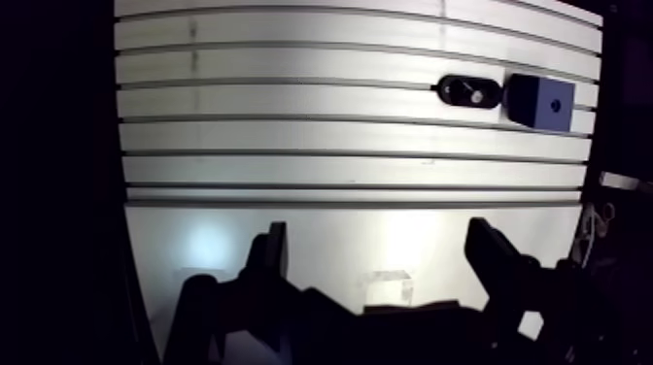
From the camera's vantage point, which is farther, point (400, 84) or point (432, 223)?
point (432, 223)

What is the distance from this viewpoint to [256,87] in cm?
48.7

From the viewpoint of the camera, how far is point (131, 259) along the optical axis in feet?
1.839

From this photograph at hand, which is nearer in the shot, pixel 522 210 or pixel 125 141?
pixel 125 141

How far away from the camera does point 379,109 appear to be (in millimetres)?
506

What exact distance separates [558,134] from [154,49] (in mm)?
656

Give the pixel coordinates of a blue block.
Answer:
[540,101]

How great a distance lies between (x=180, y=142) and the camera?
0.505 metres

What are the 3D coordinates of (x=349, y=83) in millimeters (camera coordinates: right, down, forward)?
(50, -140, 497)

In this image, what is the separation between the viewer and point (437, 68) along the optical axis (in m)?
0.489

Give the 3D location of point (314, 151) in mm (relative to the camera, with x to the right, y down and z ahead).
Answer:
(3, -48, 526)

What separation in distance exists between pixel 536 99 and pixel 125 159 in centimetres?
59.9

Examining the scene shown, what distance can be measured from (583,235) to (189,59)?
2.459ft

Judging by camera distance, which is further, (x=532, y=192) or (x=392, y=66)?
(x=532, y=192)

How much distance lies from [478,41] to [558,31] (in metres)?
0.163

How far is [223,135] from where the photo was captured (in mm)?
506

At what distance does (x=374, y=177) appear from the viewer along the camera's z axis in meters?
0.538

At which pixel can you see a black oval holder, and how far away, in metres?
(463,91), 0.486 metres

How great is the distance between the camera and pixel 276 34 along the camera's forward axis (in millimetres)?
465
